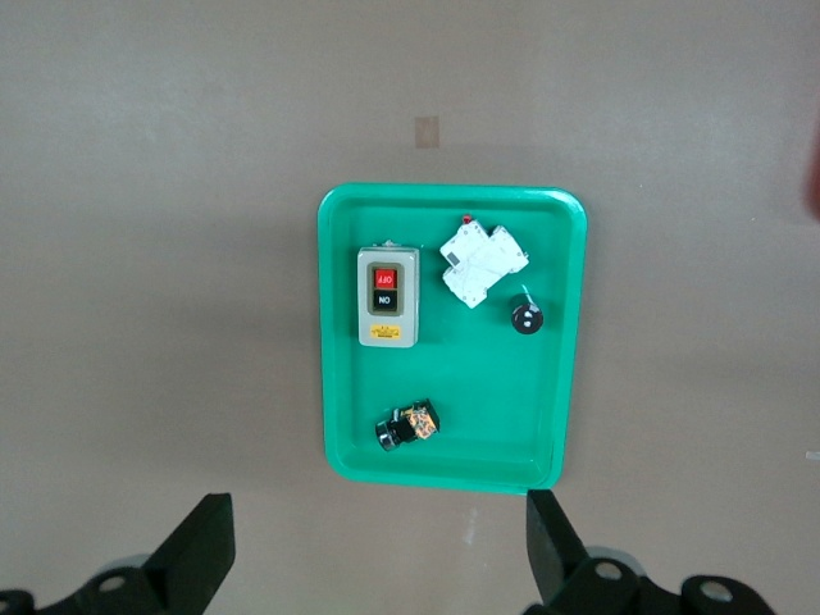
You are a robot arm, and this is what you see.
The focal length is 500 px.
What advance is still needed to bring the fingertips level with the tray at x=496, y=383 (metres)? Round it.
0.38
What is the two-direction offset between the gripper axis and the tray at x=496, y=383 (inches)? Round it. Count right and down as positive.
+4, +2
